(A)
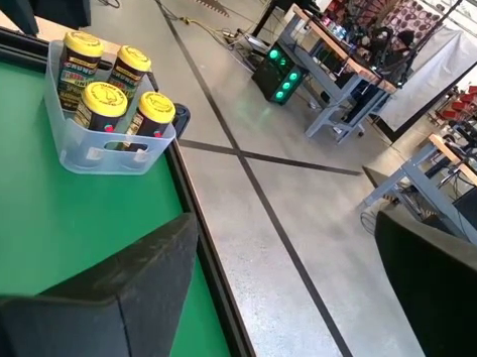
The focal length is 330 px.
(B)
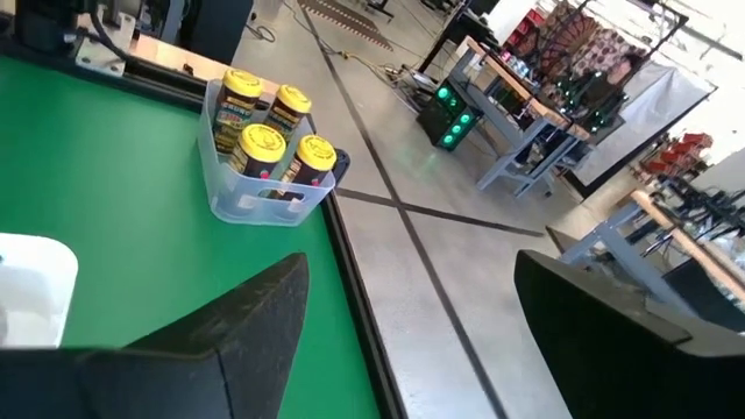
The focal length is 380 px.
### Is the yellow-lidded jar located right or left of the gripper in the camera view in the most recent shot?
left

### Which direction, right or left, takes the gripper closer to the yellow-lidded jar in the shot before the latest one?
left

